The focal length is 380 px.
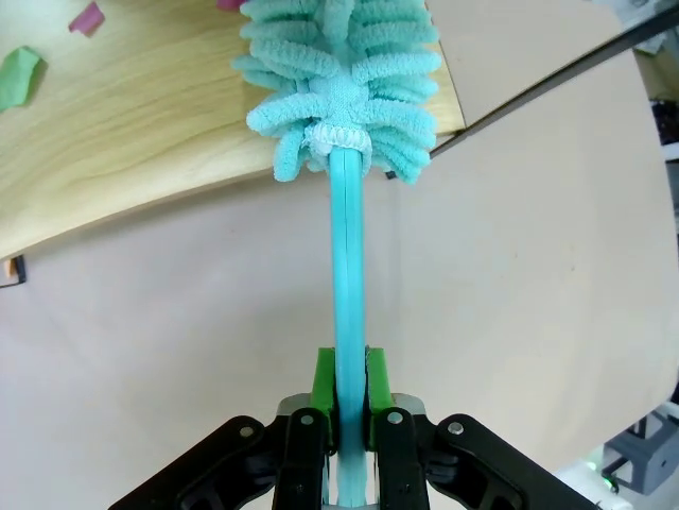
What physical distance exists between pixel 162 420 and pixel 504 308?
364mm

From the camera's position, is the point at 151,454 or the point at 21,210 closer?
the point at 21,210

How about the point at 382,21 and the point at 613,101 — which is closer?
the point at 382,21

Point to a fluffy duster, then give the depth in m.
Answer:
(340, 74), 0.118 m

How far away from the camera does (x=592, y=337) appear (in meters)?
0.391

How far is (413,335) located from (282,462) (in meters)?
0.284

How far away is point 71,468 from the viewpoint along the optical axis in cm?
32.0

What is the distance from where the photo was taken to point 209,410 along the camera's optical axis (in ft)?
1.111

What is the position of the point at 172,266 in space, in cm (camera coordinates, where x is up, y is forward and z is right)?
(-0.4, 32.8, -15.7)

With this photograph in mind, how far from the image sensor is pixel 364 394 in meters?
0.120

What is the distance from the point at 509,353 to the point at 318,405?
322 millimetres

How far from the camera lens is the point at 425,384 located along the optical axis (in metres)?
0.365

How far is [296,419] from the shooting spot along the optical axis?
0.104 meters

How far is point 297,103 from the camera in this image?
0.382 feet

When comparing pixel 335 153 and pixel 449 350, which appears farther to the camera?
pixel 449 350

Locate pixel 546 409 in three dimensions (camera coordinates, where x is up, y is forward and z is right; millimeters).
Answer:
(-174, 388, 238)

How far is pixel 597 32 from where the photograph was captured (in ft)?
1.225

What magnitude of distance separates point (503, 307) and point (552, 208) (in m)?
0.121
